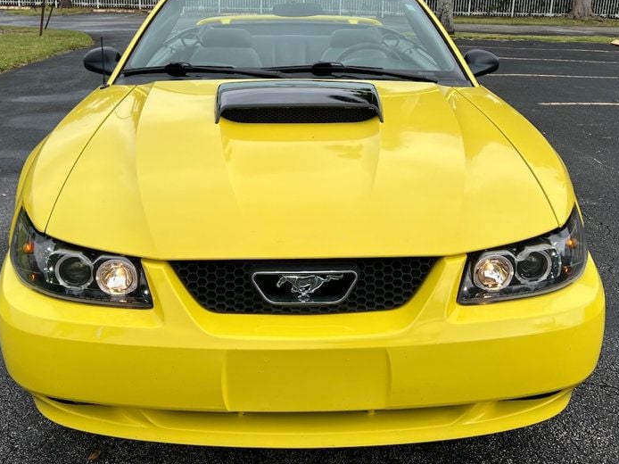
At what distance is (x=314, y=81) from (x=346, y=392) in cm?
140

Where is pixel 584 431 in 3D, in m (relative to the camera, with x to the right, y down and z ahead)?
(0.96, 0.69, 2.31)

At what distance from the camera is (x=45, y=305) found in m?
1.75

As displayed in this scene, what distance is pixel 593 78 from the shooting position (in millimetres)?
10996

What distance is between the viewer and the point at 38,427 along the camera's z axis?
2266mm

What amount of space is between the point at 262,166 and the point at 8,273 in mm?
814

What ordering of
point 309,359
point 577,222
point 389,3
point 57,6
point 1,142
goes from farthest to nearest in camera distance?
1. point 57,6
2. point 1,142
3. point 389,3
4. point 577,222
5. point 309,359

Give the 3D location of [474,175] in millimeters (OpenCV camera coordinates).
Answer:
(491, -170, 1937)

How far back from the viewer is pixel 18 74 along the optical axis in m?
10.6

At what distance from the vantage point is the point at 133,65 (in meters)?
3.08

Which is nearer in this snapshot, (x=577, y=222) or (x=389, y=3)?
(x=577, y=222)

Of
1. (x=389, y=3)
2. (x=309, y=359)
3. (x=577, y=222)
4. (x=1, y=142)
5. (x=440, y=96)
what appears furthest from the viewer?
(x=1, y=142)

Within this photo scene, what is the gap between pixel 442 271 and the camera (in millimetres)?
1723

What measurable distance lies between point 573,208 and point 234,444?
122 cm

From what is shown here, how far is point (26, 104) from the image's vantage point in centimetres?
810

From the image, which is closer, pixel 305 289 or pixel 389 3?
pixel 305 289

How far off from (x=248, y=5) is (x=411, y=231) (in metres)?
2.26

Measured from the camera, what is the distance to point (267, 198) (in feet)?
5.81

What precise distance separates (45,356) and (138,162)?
62 cm

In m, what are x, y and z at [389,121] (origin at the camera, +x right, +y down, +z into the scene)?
(0.28, -0.38, 2.24)

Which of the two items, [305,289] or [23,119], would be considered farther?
[23,119]

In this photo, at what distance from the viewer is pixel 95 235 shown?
5.73 feet

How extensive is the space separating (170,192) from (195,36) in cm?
168
